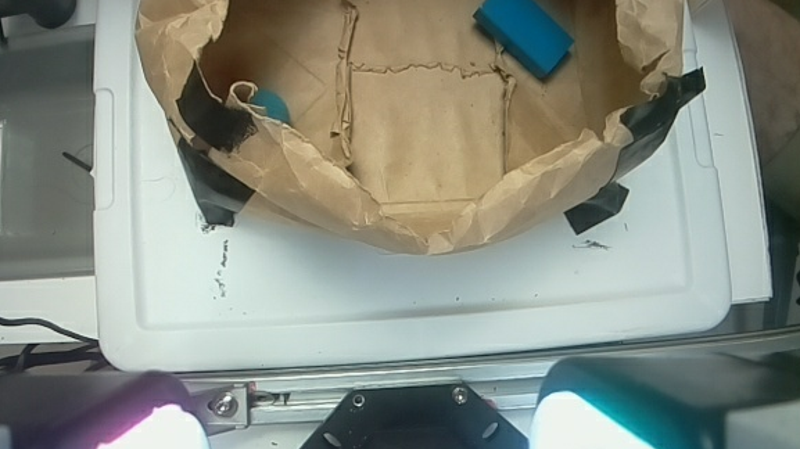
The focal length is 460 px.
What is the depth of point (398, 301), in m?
0.304
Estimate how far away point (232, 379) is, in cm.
30.7
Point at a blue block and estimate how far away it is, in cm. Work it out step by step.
Location: (530, 35)
Opposite edges: (505, 49), (542, 10)
Span in pixels = sqrt((542 - 505)^2 + (49 - 10)^2) = 54 px
Physical span ≈ 3.5 cm
Depth = focal length * physical span / span in pixels = 460 * 3.5 / 54 = 29.8 cm
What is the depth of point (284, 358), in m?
0.305
